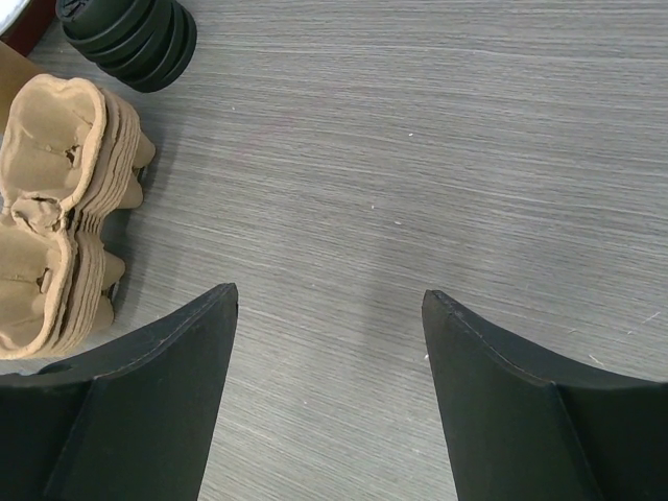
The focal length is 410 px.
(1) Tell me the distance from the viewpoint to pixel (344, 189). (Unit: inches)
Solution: 11.8
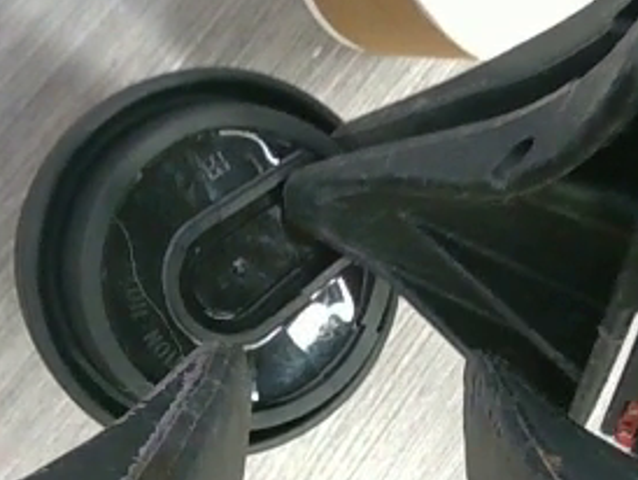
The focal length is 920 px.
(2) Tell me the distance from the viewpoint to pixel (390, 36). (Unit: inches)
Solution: 10.4
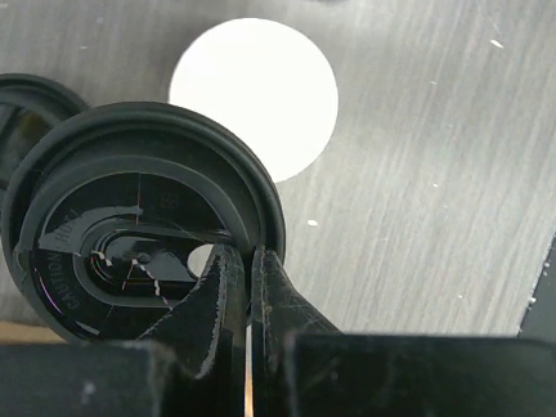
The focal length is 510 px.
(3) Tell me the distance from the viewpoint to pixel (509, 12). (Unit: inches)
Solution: 14.3
